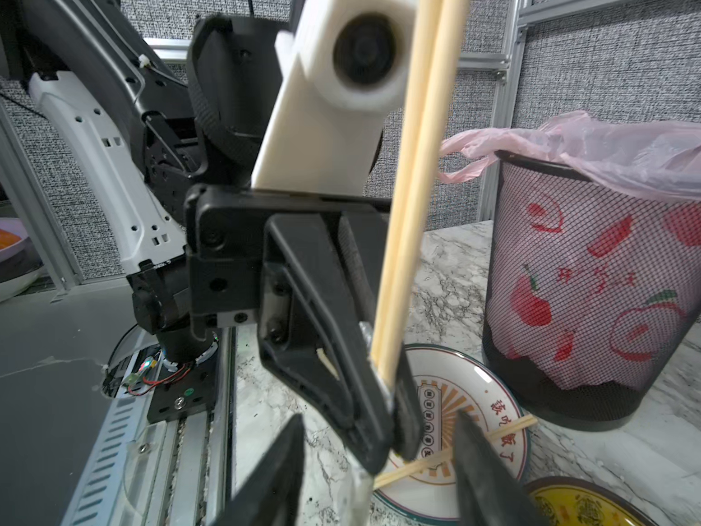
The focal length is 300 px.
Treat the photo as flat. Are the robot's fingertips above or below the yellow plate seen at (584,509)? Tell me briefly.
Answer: The robot's fingertips appear above the yellow plate seen at (584,509) in the photo.
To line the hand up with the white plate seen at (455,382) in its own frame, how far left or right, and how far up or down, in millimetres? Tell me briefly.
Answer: You'd move 95 mm right and 219 mm down.
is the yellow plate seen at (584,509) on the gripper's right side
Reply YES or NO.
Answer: YES
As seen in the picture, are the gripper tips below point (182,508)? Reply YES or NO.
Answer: NO.
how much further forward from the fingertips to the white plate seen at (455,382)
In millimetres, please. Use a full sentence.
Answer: The forward offset of the white plate seen at (455,382) from the gripper's fingertips along the gripper's pointing direction is 221 mm.
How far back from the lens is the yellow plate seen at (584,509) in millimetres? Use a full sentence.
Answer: The distance from the camera to the yellow plate seen at (584,509) comes out to 63 mm.
